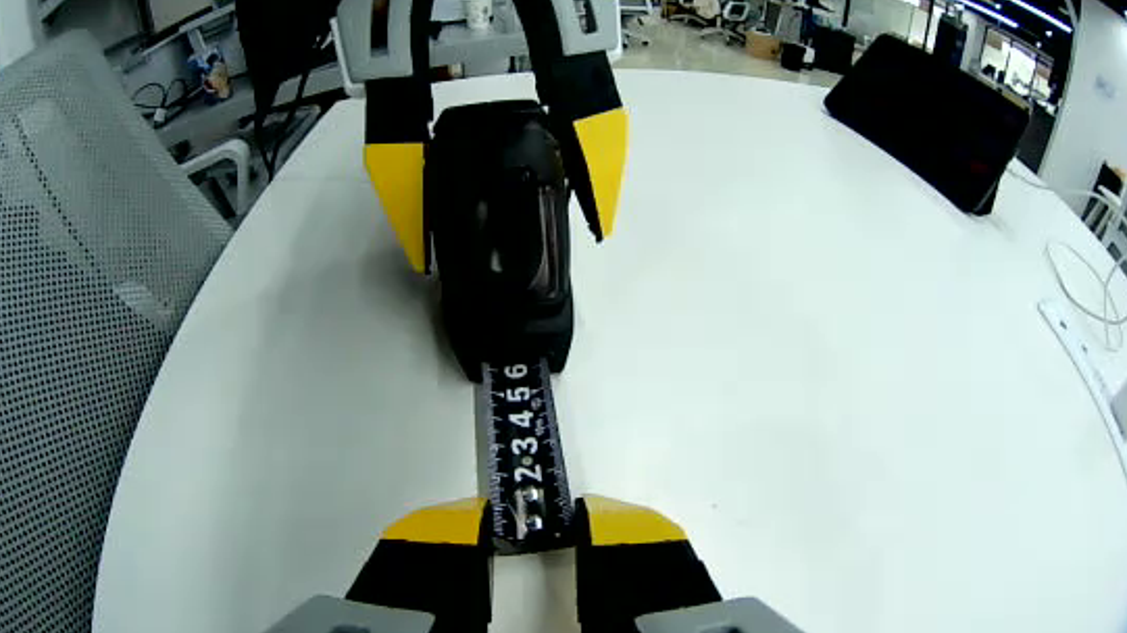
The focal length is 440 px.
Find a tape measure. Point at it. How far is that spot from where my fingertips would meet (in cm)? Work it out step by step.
Where the fingertips would meet: pixel (533, 494), depth ≈ 12.5 cm
Tape measure: pixel (526, 459), depth ≈ 13.0 cm
Ahead = object depth − fingertip depth = 13.0 − 12.5 = 0.5 cm
Right of the fingertips ≈ -0.2 cm
Down from the fingertips ≈ -1.0 cm
Distance = √(ahead² + right² + down²) = √(0.5² + (-0.2)² + (-1.0)²) = 1.1 cm
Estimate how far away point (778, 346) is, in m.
0.16
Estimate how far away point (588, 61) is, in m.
0.14
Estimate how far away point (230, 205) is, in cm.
110.5
